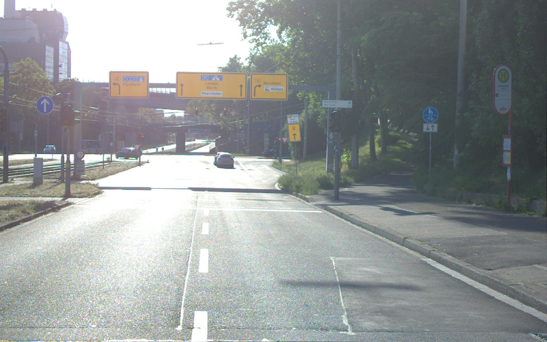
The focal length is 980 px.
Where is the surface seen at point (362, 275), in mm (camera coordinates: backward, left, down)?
(-12548, -1162, 1373)

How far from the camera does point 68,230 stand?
721 inches

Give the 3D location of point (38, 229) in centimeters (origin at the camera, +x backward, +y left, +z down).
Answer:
(-1844, 440, 117)

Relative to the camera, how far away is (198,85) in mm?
61852

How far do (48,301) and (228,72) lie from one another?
52660 mm

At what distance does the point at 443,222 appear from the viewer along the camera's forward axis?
20.3 metres

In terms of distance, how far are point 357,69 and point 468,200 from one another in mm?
45236

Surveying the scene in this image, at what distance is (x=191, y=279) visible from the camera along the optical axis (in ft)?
37.9

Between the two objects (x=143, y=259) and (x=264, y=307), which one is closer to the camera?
(x=264, y=307)

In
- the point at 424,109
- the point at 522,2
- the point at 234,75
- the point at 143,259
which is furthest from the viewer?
the point at 234,75

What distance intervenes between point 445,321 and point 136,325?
2.96 meters

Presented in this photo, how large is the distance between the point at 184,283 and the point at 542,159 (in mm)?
19204

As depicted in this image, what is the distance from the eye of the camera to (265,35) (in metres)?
63.6

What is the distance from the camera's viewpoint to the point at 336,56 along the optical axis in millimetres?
72766

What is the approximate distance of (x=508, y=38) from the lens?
92.0ft

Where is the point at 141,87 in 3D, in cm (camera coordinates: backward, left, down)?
(-6168, 823, -503)

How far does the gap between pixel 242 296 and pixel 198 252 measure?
4638 mm

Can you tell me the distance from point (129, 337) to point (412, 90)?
30.3m

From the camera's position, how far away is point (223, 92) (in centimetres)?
6195

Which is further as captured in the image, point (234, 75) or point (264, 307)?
point (234, 75)

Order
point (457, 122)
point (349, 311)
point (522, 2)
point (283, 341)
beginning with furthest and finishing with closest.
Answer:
1. point (457, 122)
2. point (522, 2)
3. point (349, 311)
4. point (283, 341)

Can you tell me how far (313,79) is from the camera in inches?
2873

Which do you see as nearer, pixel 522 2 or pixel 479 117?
pixel 522 2
